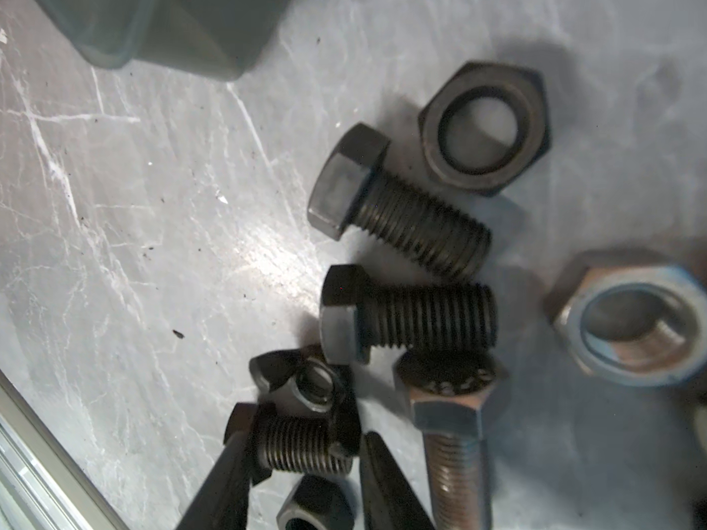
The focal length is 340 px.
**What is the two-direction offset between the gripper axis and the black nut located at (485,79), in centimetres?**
3.7 cm right; 8.7 cm up.

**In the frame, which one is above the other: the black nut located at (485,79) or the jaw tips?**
The black nut located at (485,79).

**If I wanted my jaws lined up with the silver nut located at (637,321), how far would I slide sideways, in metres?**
0.074 m right.

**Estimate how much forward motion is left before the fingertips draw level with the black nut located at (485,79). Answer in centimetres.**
Approx. 1.2 cm.

